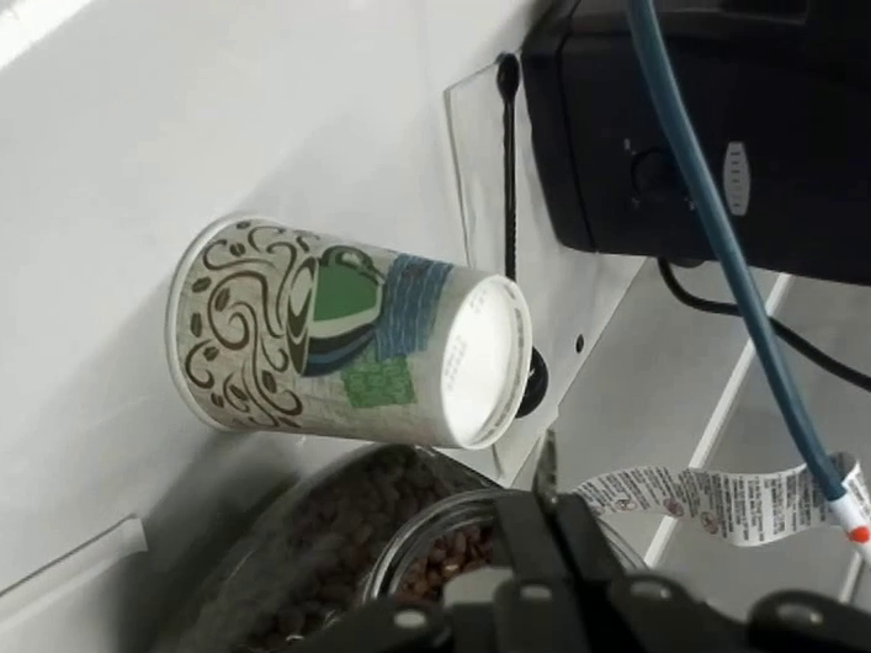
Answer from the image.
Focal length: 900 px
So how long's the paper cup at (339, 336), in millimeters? about 136 mm
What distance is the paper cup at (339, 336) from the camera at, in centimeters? about 30.7 cm
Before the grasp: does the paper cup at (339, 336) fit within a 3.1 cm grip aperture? no
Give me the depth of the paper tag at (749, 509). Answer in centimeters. about 41.2 cm
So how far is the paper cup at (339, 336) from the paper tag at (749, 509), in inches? about 8.7 in
